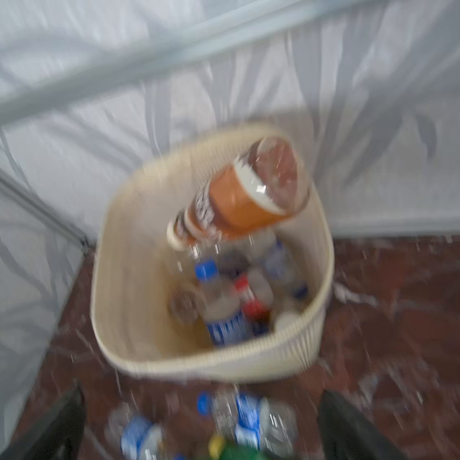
Which of the gripper's sides, left or right, faces away from the bottle at x=253, y=420 from the wrist camera's view? Answer: left
Relative to the bottle at x=253, y=420, does the gripper go away from or toward it when sliding slightly right in the camera's view? Answer: toward
